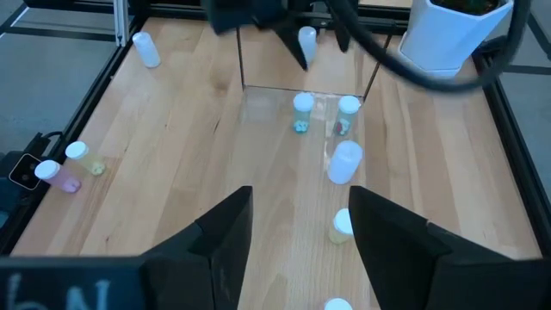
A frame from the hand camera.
Say the depth of the spot at pixel (x=408, y=121).
Approximately 48.8 cm.
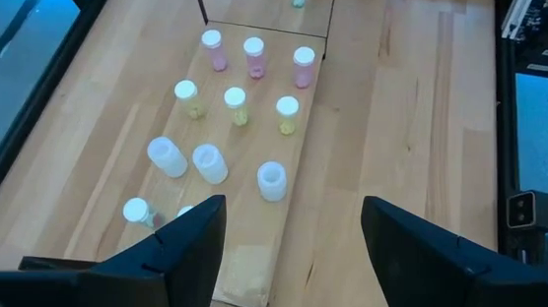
Say the depth of the spot at pixel (x=515, y=254).
Approximately 41.1 cm.
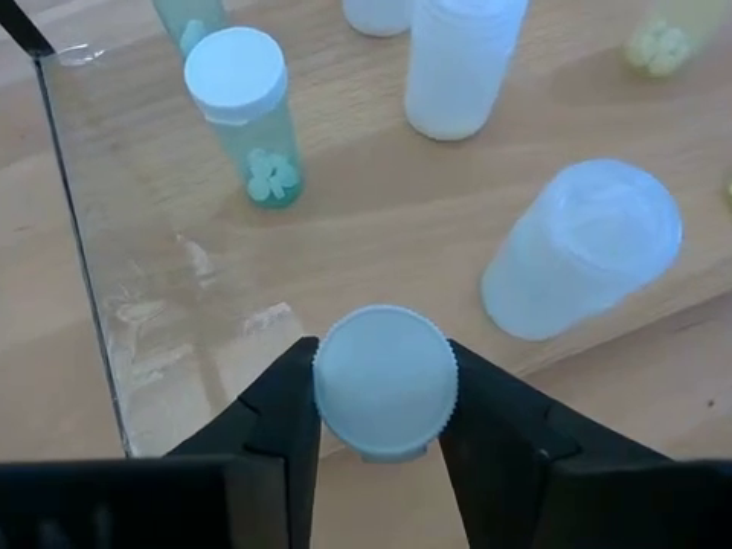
Say the depth of the spot at pixel (x=40, y=66).
Approximately 20.1 cm.
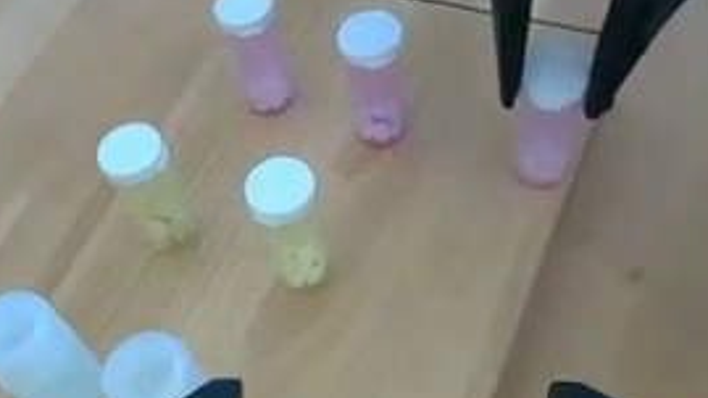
Say the depth of the spot at pixel (x=538, y=88).
Approximately 33.3 cm.
